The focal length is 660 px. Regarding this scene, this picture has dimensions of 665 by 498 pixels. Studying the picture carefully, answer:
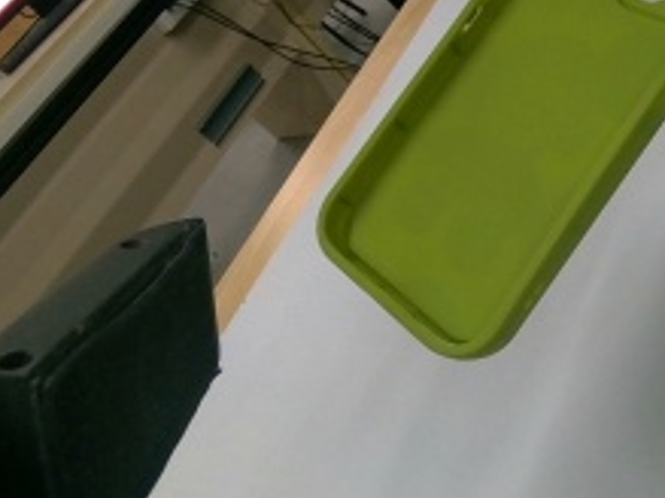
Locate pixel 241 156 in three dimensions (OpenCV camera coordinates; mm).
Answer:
(-318, -337, 2444)

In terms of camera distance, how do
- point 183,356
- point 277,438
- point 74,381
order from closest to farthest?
point 74,381
point 183,356
point 277,438

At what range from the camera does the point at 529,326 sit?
0.302 metres

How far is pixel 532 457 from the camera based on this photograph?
265mm

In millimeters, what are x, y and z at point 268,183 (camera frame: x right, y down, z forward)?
(-195, -212, 2161)

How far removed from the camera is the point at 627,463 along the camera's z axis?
236 millimetres

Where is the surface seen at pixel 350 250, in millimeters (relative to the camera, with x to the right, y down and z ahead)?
(7, 0, 214)

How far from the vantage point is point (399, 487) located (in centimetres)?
30.6

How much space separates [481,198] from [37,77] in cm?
134.1

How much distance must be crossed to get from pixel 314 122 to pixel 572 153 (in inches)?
76.51

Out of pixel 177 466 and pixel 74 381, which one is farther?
pixel 177 466

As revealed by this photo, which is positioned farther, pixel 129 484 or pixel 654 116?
pixel 654 116

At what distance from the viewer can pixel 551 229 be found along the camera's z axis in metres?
0.169

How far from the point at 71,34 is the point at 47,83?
13.3 centimetres

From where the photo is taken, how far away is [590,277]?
0.293 metres

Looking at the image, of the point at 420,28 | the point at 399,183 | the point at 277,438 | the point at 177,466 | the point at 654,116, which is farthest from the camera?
the point at 420,28

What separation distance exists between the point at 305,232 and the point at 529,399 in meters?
0.251

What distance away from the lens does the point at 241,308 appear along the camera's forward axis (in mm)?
494

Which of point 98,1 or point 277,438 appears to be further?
point 98,1

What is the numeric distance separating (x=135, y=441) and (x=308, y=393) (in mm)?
314

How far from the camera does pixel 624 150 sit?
0.537 feet

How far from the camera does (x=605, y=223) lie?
304 millimetres
